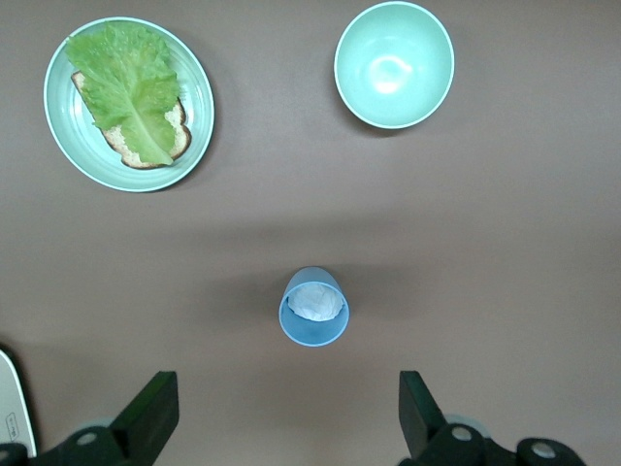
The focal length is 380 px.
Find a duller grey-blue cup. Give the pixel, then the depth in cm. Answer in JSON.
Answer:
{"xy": [313, 309], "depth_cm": 48.1}

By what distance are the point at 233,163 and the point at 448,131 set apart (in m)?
0.28

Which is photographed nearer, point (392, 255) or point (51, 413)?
point (392, 255)

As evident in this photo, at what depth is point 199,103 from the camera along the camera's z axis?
463mm

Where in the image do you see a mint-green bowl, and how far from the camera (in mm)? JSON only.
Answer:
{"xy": [394, 65], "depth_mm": 464}

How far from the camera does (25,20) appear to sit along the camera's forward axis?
0.45 meters

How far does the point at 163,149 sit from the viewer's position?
1.439 ft

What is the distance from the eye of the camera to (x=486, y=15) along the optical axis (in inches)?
18.20

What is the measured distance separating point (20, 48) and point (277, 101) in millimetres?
316

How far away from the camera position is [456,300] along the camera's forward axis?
1.761 ft

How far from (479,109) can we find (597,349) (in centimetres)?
40.2

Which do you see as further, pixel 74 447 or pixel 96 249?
pixel 96 249

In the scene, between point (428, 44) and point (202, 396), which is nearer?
point (428, 44)

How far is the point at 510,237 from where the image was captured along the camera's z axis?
520 mm

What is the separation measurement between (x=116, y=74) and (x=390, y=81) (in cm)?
32.8

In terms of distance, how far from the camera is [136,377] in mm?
546

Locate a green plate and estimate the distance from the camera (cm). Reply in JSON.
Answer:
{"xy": [198, 91], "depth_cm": 46.1}

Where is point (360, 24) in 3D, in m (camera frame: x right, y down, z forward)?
(0.053, -0.242, 0.425)

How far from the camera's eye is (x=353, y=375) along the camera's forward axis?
55.6 cm

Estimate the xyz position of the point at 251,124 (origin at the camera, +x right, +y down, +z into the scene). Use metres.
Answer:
(-0.079, -0.144, 0.480)
